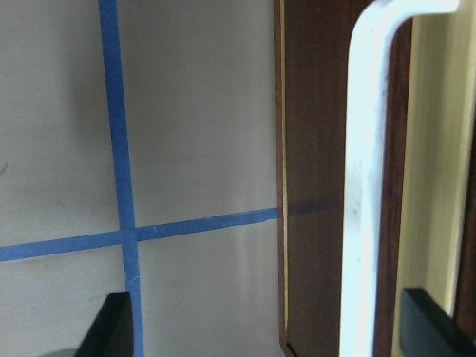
**For the tool to point directly at the white handle, does it move up or down in the camera picture? Answer in a sentence.**
In the wrist camera frame, the gripper points at the white handle by going up.

**Tell me the sideways distance I'd have to cover to line up with the white handle. Answer in a sentence.**
Measured sideways from the fingers, the position of the white handle is 3.3 cm right.

